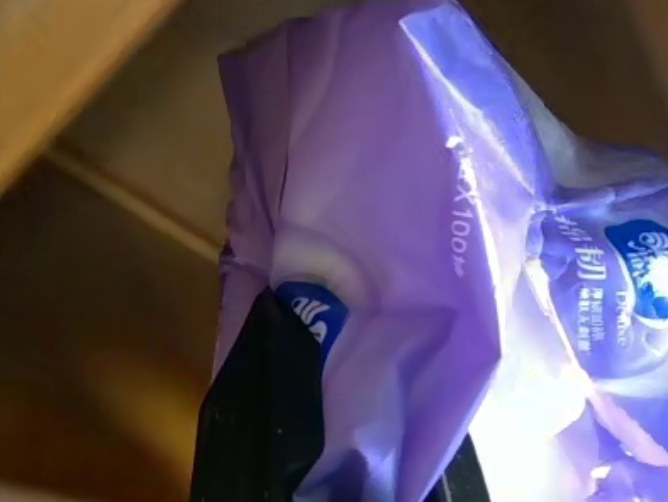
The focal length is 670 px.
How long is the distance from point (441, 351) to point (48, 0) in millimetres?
62

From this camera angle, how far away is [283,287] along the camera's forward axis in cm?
10.0

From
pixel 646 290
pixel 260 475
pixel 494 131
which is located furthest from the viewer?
pixel 646 290

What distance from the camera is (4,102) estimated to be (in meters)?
0.078

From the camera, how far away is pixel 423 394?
8.0cm

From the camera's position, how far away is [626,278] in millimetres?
125

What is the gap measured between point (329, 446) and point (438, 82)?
4.7cm

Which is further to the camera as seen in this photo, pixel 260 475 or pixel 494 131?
pixel 494 131

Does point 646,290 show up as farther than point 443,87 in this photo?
Yes

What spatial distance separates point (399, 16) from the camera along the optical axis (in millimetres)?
90

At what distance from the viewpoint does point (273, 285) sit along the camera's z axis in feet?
0.335

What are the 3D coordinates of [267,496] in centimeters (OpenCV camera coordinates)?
(-0.7, 2.7, 7.3)

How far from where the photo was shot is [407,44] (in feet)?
0.286

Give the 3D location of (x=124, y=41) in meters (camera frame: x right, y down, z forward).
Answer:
(-0.026, -0.026, 0.080)

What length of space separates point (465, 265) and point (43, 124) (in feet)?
0.180

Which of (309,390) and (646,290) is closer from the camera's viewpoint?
(309,390)

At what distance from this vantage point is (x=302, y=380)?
86 millimetres

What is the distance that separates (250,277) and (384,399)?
4.3 centimetres

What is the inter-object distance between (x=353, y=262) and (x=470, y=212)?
2.0 cm

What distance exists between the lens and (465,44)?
0.314 ft

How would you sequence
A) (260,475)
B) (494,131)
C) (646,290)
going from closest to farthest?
(260,475), (494,131), (646,290)

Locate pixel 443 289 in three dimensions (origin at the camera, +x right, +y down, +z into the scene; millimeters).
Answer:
(13, 5, 81)
